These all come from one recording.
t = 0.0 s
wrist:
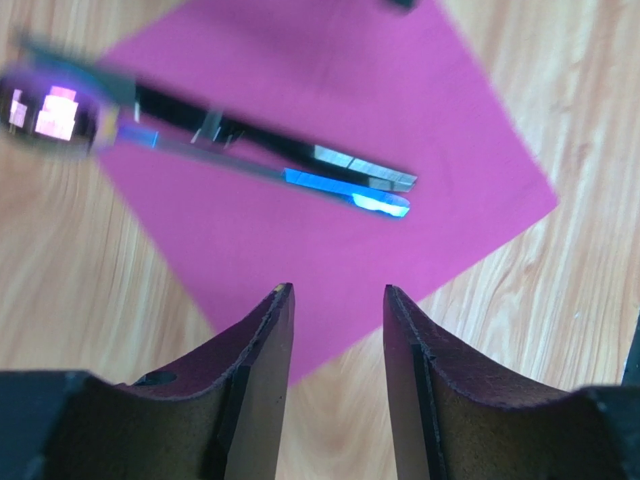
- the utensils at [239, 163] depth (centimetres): 23.8
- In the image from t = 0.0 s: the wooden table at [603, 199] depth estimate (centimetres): 24.5
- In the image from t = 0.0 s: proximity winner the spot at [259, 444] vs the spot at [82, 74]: spot at [259, 444]
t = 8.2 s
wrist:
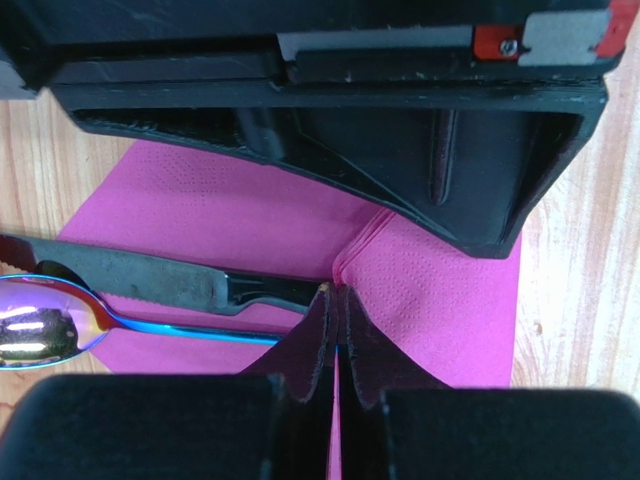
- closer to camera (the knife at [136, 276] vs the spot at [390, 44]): spot at [390, 44]
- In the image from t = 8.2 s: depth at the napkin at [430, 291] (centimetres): 16.4
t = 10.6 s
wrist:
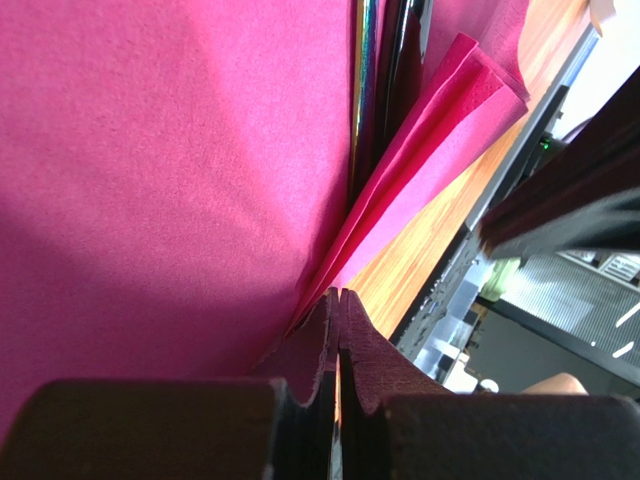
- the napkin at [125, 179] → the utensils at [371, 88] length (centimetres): 6.5
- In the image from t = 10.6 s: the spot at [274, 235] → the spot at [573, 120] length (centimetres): 58.5
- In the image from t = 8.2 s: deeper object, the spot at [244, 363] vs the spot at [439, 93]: spot at [244, 363]
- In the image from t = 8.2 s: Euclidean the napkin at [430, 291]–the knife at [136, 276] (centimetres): 11.6
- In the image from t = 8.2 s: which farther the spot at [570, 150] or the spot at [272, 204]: spot at [272, 204]
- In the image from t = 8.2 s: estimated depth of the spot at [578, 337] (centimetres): 16.2
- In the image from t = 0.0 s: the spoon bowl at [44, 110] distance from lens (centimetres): 20.7
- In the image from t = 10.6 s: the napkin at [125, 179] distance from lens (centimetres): 6.2
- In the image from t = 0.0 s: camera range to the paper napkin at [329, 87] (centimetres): 23.7
